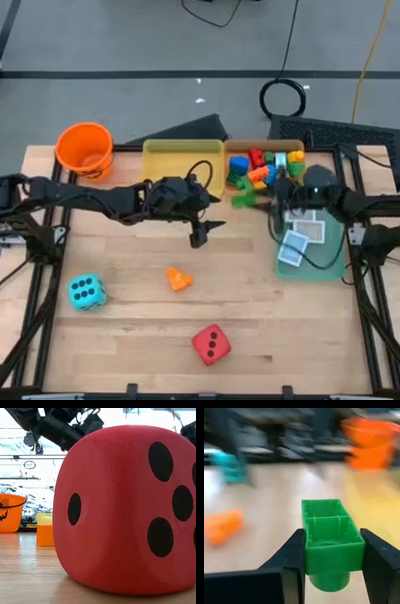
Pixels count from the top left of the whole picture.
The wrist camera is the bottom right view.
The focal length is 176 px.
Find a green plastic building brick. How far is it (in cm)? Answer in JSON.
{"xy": [331, 538], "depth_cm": 11.1}
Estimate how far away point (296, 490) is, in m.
0.483
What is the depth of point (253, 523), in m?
0.368
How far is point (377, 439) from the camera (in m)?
0.464
